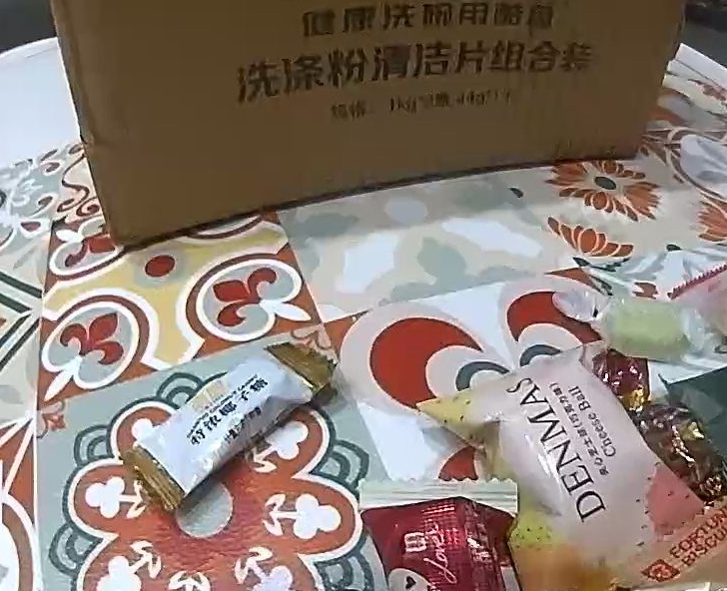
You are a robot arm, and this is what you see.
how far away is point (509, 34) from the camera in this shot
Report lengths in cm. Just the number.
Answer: 20.5
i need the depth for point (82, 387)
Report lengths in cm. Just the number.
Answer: 16.9
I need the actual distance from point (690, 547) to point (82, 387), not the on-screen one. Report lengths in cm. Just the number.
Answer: 16.6
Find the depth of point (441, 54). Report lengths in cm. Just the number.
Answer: 20.3
